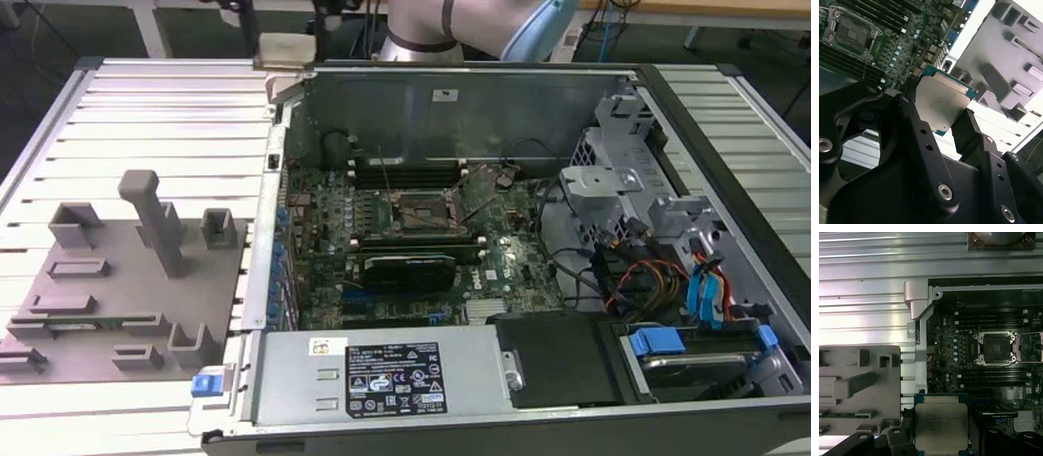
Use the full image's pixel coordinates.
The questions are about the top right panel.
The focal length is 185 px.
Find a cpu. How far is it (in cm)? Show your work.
Position in the image: (938, 100)
Opposite edges: (916, 89), (960, 114)
Span in pixels = √((960 − 916)² + (114 − 89)²) = 51 px
Actual span ≈ 4.1 cm
Depth = focal length × actual span / span in pixels = 185 × 4.1 / 51 = 14.9 cm
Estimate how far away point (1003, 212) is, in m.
0.066
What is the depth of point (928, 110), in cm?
14.6
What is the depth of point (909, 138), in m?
0.081
